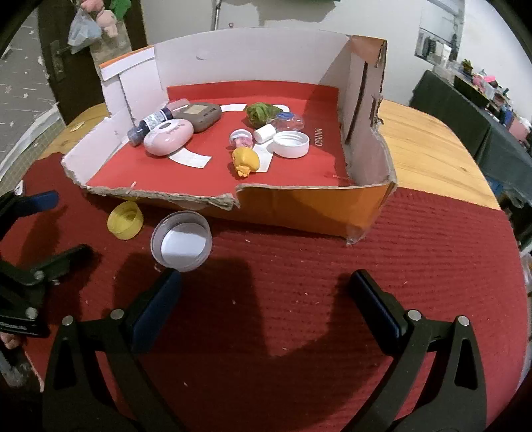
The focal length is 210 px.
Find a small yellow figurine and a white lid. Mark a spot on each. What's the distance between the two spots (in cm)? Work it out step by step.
Small yellow figurine: at (246, 161), depth ≈ 14.7 cm
White lid: at (182, 239), depth ≈ 13.1 cm
Gap across the image ≈ 7.0 cm
Depth gap = 14.7 − 13.1 = 1.6 cm
Distance = √(gap across the image² + depth gap²) = √(7.0² + 1.6²) = 7.2 cm
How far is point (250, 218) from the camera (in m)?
0.12
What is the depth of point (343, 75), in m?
0.20
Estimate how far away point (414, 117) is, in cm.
27.0
